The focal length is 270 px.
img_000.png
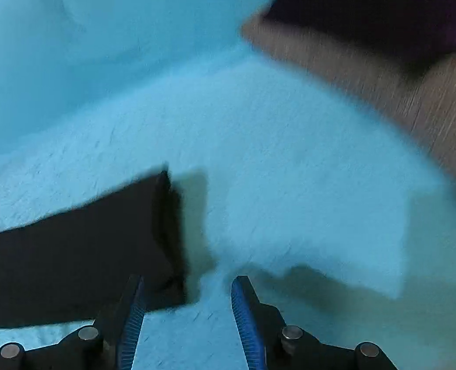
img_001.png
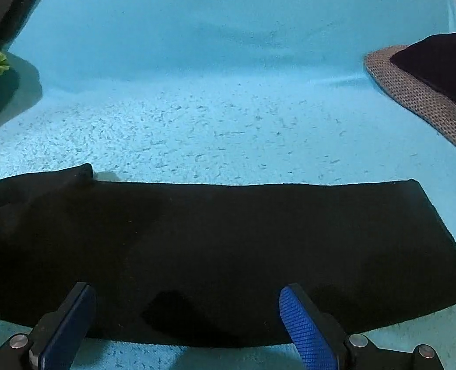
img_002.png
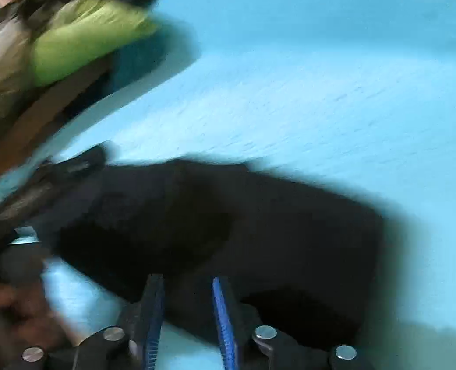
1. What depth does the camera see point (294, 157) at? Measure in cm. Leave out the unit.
28.7
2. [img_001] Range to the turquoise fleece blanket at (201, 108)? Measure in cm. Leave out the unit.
40.0
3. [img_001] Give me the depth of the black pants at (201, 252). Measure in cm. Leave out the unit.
19.0
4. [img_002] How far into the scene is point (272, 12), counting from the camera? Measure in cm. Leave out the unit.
49.0
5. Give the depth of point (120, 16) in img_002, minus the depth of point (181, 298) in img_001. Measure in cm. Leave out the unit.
35.5
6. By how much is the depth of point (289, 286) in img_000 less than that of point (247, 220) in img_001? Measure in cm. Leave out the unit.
6.0
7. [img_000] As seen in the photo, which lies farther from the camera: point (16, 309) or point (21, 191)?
point (21, 191)
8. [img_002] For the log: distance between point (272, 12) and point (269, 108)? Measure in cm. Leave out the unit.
29.4
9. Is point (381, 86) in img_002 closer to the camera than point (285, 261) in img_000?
No.
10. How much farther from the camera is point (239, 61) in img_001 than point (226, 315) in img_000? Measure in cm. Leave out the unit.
40.4
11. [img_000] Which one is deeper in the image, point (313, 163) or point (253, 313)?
point (313, 163)
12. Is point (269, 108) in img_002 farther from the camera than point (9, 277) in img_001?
Yes.
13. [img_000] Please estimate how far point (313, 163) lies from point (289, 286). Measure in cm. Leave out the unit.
11.1
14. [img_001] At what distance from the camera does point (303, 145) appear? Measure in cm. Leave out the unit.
32.2
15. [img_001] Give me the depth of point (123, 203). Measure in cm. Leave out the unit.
22.0
